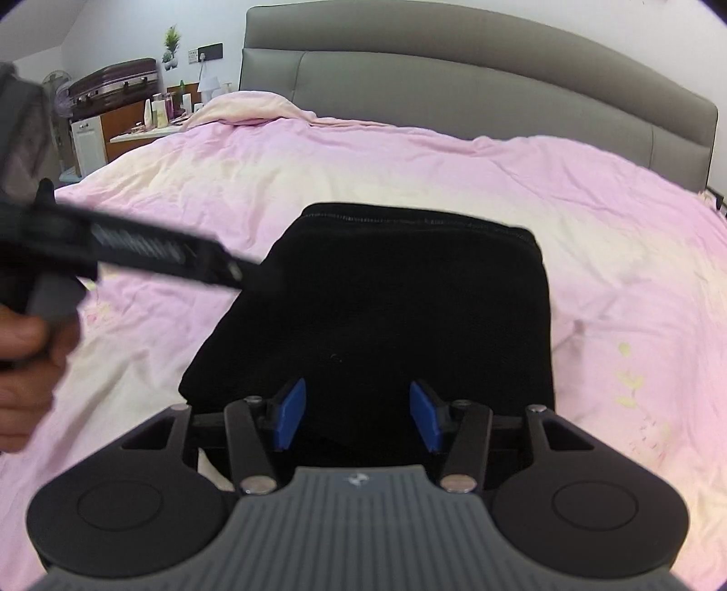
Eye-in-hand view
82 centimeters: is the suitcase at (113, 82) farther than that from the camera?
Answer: yes
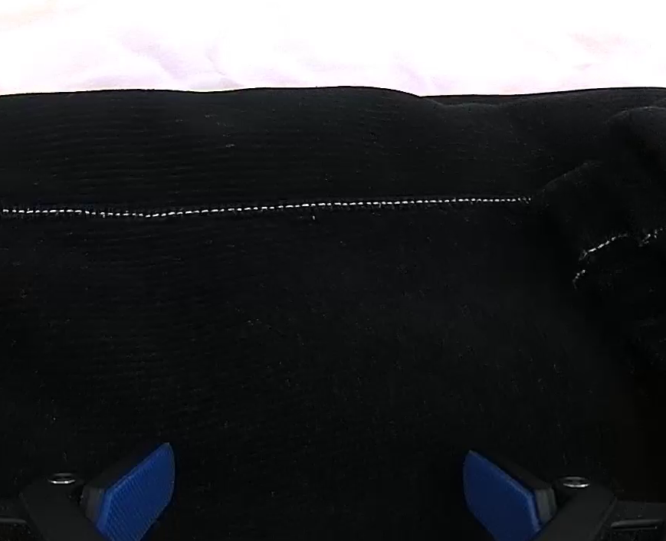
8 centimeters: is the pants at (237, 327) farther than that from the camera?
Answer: yes
